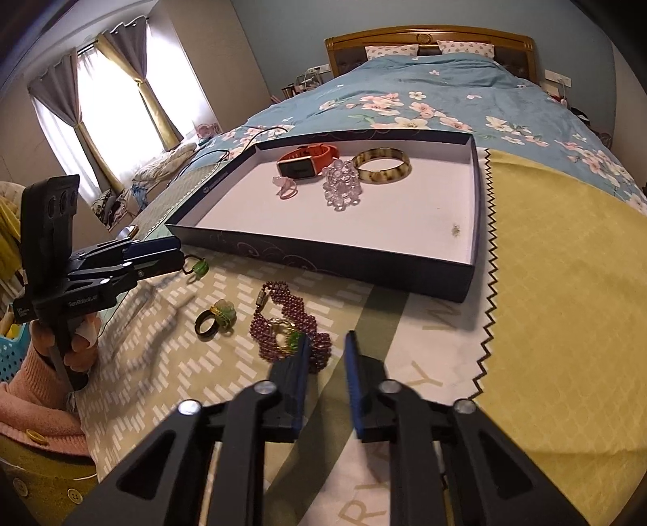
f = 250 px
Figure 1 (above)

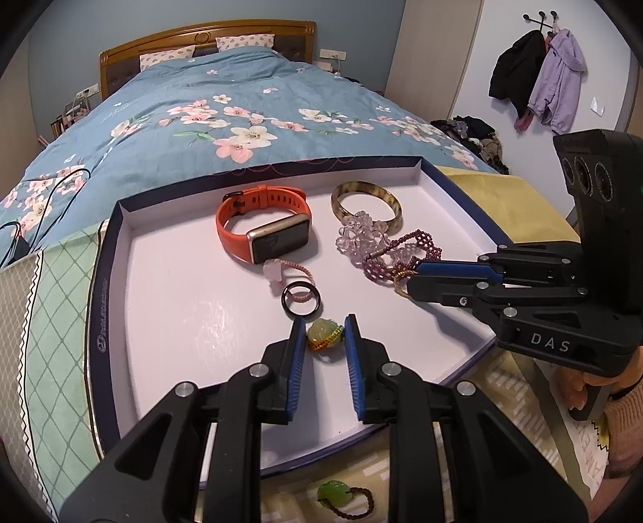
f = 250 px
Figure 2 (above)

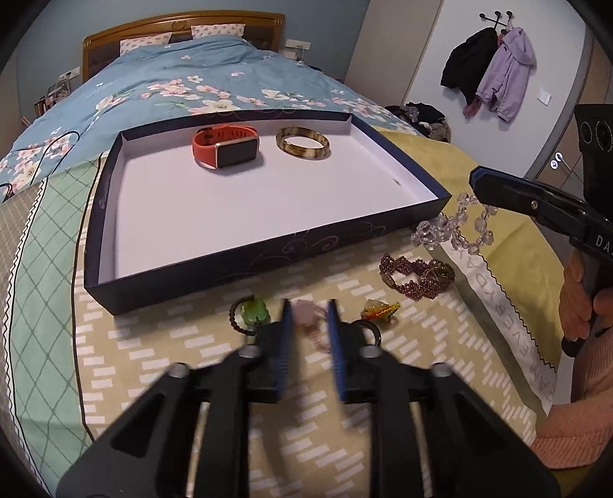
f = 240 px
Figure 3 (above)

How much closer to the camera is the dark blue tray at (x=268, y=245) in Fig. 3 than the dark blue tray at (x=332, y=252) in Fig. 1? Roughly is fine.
21 millimeters
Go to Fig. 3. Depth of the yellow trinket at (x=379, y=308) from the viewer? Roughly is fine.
approx. 132 millimeters
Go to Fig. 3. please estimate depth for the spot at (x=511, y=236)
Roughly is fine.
approx. 258 millimeters
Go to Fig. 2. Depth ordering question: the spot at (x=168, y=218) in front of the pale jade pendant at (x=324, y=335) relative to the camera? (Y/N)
N
